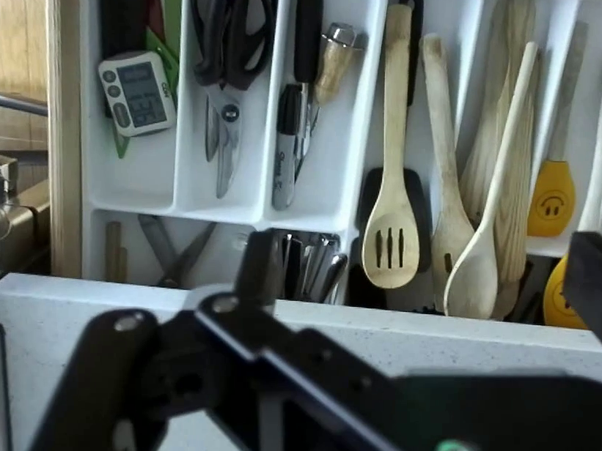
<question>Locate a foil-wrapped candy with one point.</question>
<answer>I don't see any foil-wrapped candy in this image.</answer>
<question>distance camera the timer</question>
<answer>55.2 cm.</answer>
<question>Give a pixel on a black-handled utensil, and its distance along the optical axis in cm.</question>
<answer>(309, 26), 52.7 cm</answer>
